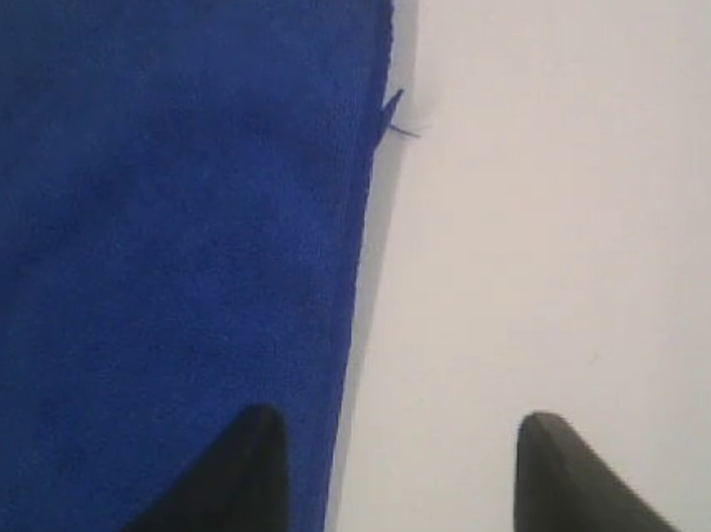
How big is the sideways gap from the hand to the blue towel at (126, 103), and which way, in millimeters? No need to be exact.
82 left
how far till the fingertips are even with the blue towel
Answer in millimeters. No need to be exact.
154
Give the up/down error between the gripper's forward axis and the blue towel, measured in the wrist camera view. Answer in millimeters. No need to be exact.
27 up
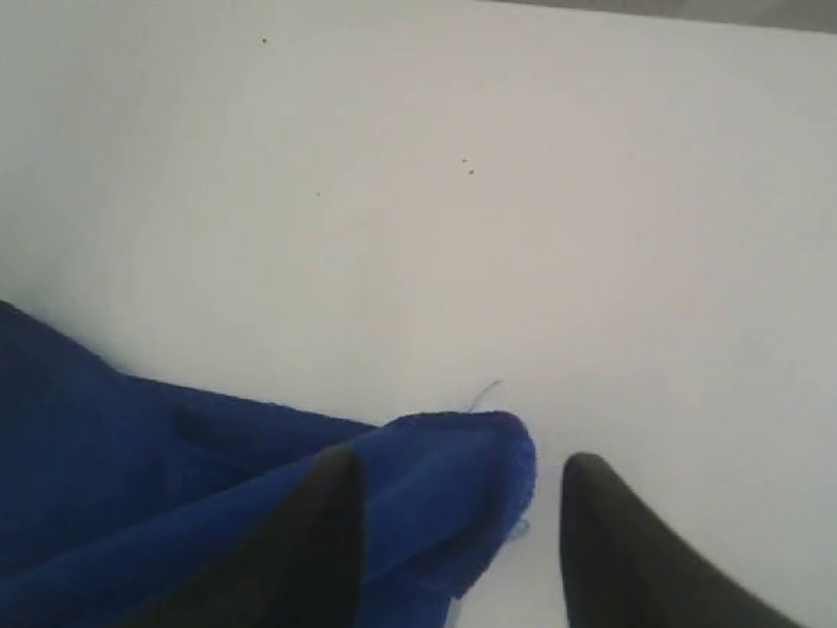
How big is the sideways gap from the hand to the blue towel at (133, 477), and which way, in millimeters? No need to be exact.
112 left
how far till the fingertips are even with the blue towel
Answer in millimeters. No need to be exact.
115
